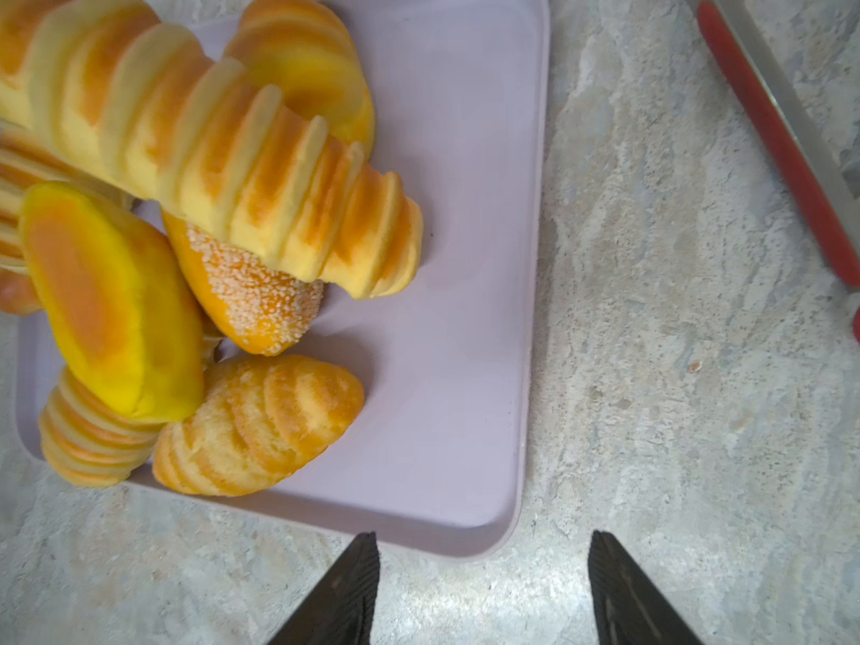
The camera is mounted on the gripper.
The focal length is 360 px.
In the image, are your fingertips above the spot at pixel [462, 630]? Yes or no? yes
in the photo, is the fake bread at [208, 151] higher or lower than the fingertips higher
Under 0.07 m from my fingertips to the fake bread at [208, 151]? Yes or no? no
